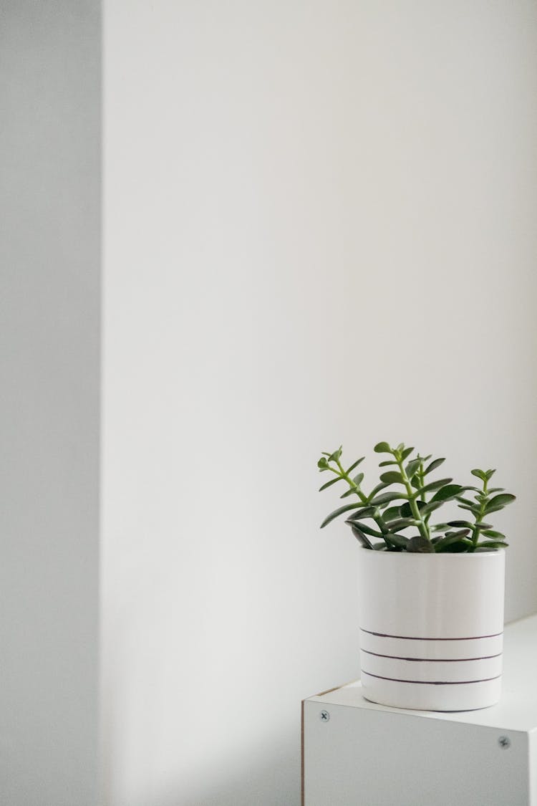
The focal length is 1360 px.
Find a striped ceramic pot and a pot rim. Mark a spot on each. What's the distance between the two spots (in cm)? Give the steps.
Striped ceramic pot: pixel (432, 630), depth ≈ 115.2 cm
Pot rim: pixel (439, 554), depth ≈ 115.9 cm
Difference across the image ≈ 6.4 cm
Depth difference = 115.9 − 115.2 = 0.7 cm
Straight-line distance = √(difference across the image² + depth difference²) = √(6.4² + 0.7²) = 6.4 cm
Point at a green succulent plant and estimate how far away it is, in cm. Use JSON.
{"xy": [415, 504], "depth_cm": 119.3}
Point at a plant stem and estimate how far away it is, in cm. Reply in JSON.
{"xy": [412, 500], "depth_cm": 118.4}
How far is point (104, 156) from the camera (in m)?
1.218
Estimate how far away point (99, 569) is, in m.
1.202
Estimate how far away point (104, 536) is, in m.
1.206
